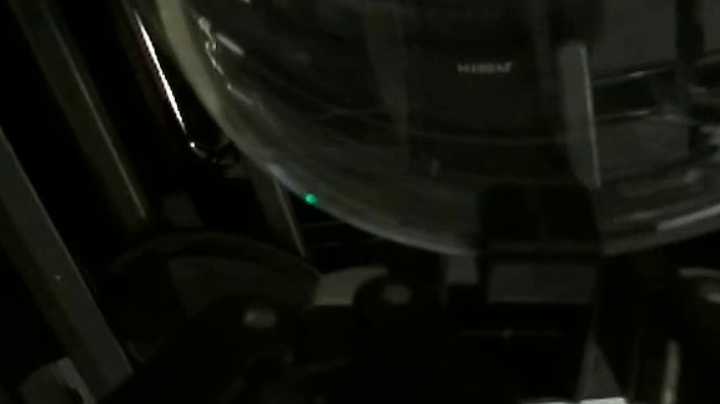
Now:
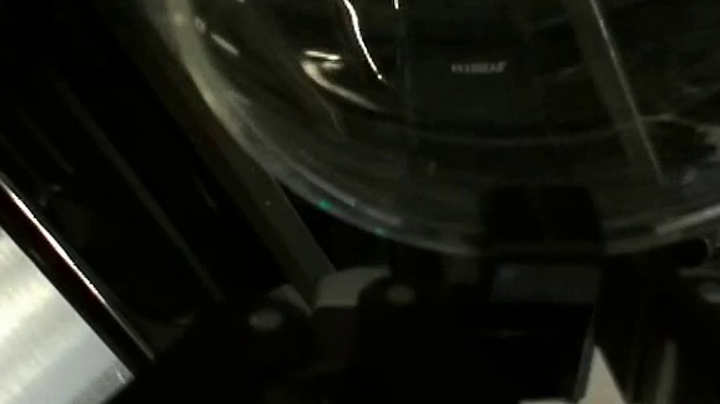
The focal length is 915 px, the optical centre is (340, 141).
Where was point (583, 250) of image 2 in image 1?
on the gripper
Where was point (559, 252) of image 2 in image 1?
on the gripper
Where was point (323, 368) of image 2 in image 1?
on the gripper
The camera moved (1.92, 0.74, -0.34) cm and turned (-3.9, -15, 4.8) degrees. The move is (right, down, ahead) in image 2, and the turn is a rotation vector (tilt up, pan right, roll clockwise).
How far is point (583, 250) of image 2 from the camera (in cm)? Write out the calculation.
In image 1: it moves with the camera, so can't triangulate
Depth by eye ≈ 14.5 cm
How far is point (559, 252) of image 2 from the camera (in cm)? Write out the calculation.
In image 1: it moves with the camera, so can't triangulate
Depth by eye ≈ 14.6 cm
